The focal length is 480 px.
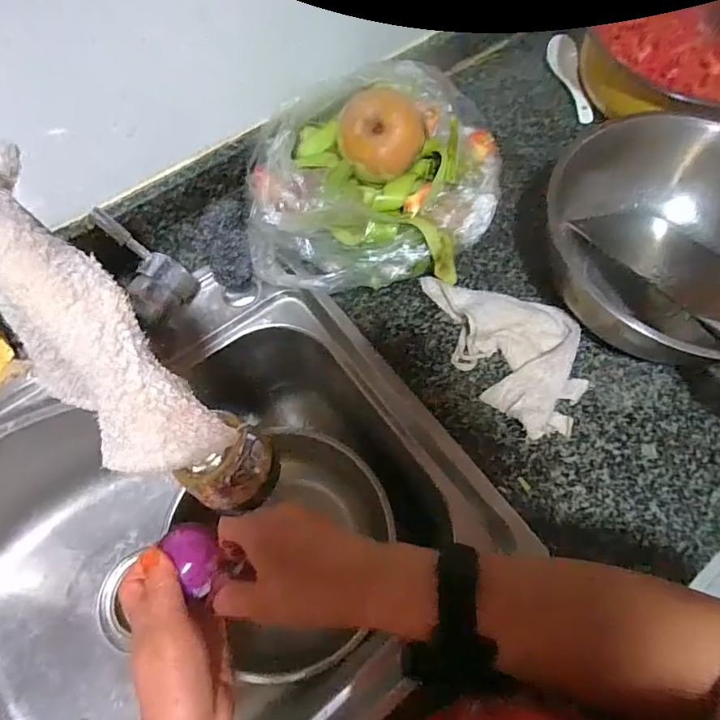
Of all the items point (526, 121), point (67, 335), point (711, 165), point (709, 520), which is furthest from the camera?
point (526, 121)

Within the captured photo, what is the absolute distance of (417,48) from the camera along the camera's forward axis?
564 mm

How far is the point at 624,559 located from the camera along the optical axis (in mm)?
394

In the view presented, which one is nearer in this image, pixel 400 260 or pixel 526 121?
pixel 400 260

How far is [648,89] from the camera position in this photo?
1.799 feet

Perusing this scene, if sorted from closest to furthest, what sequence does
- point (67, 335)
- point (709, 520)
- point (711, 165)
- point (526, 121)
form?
point (67, 335) < point (709, 520) < point (711, 165) < point (526, 121)

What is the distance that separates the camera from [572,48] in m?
0.585

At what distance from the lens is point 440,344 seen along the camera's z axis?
47.0 centimetres

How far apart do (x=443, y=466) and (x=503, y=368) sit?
11.2 centimetres

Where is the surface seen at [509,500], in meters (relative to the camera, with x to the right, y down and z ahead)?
(0.130, 0.122, 0.414)

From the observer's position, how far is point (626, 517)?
1.339 ft

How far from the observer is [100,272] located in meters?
0.199

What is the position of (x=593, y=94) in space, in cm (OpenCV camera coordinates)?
(28.5, -32.4, 58.2)

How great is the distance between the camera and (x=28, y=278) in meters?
0.180

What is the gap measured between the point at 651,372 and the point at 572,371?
0.074 meters

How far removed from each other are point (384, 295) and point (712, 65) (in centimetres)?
44.7

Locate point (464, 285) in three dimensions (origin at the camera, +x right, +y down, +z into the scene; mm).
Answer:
(109, -78, 499)

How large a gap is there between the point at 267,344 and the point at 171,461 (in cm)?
38.2

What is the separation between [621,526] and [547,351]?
16.3 centimetres

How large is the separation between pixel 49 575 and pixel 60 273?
0.528 m

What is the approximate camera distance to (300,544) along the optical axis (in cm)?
31.4

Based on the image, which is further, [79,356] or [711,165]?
[711,165]

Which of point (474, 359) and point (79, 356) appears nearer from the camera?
point (79, 356)
